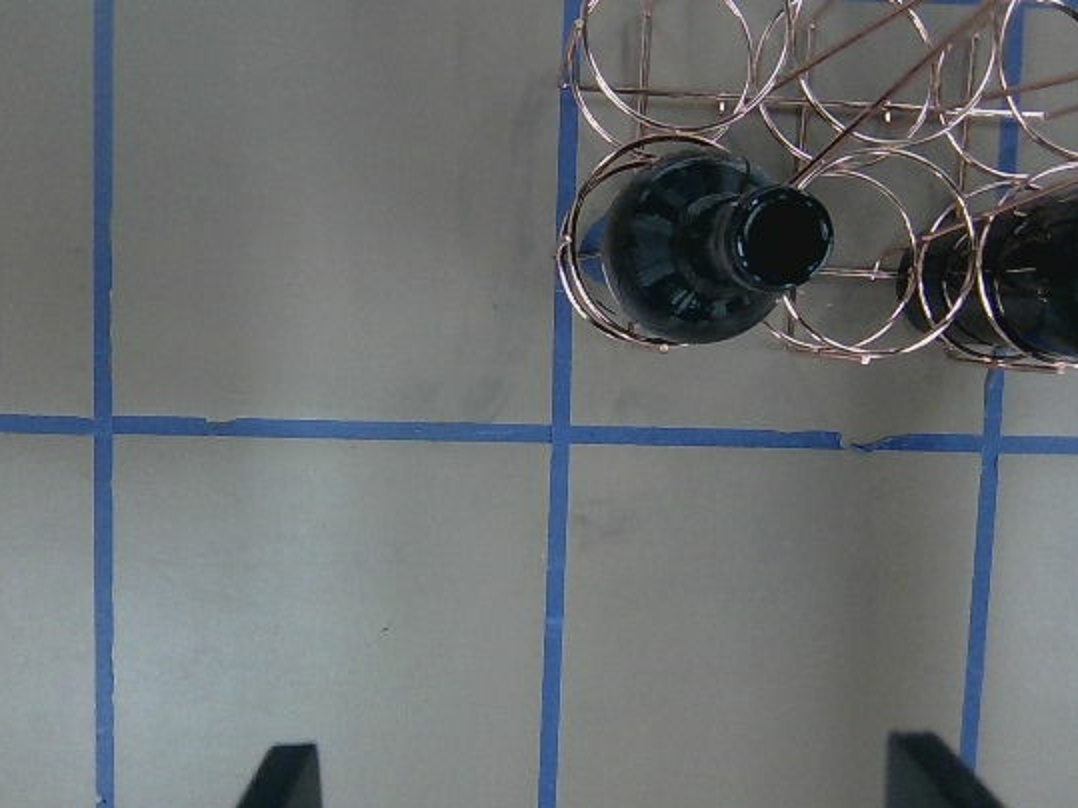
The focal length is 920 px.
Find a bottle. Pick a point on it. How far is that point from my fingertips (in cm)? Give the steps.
Where the fingertips would meet: at (598, 757), depth ≈ 16.0 cm
Bottle: at (705, 241), depth ≈ 27.6 cm
Forward = object depth − fingertip depth = 27.6 − 16.0 = 11.6 cm
Right of the fingertips ≈ 4.0 cm
Down from the fingertips ≈ -11.1 cm
Total distance = √(forward² + right² + down²) = √(11.6² + 4.0² + (-11.1)²) = 16.5 cm
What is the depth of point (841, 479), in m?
0.51
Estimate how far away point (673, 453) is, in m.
0.51
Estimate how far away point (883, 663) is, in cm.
51.9
